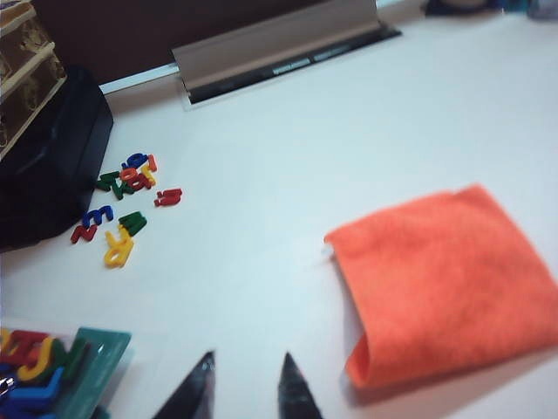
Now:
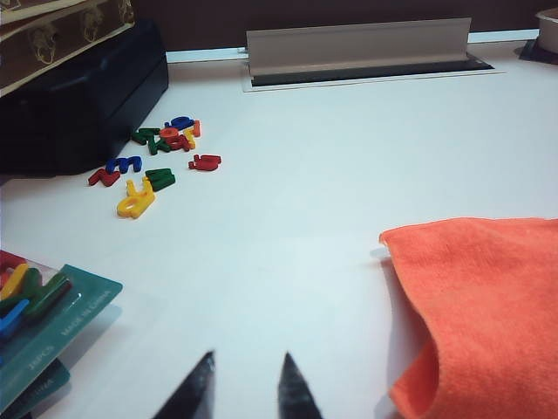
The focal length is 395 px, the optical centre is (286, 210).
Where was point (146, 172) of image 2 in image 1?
[119, 220]
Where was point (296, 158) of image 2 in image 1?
[245, 174]
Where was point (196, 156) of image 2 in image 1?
[159, 193]
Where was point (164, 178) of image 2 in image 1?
[136, 222]
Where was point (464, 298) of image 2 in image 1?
[386, 283]
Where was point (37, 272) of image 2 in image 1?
[60, 341]
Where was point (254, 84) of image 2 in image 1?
[192, 100]
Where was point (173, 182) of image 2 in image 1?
[145, 223]
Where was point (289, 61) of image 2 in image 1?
[220, 67]
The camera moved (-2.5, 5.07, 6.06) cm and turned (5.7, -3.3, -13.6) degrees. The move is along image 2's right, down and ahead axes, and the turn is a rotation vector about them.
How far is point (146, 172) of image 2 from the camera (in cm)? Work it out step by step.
Same point in image 1: (119, 220)
Lens distortion: small
With the camera's turn undone = (119, 220) rotated by (-5.7, 3.3, 13.6) degrees = (142, 222)
Parallax in y = 222 − 172 = 50 px
Pixels from centre = 222 − 210 = 12 px
Depth = (focal length × move down − pixels from centre × move ahead) / parallax = (395 × 5.07 − 12 × 6.06) / 50 = (2002.65 − 72.72) / 50 = 1929.93 / 50 = 38.6 cm
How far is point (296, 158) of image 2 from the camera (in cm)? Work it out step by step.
Same point in image 1: (245, 174)
Lens distortion: small
With the camera's turn undone = (245, 174) rotated by (-5.7, 3.3, 13.6) degrees = (273, 207)
Parallax in y = 207 − 158 = 49 px
Pixels from centre = 207 − 210 = -3 px
Depth = (focal length × move down − pixels from centre × move ahead) / parallax = (395 × 5.07 − (-3) × 6.06) / 49 = (2002.65 − (-18.18)) / 49 = 2020.83 / 49 = 41.2 cm
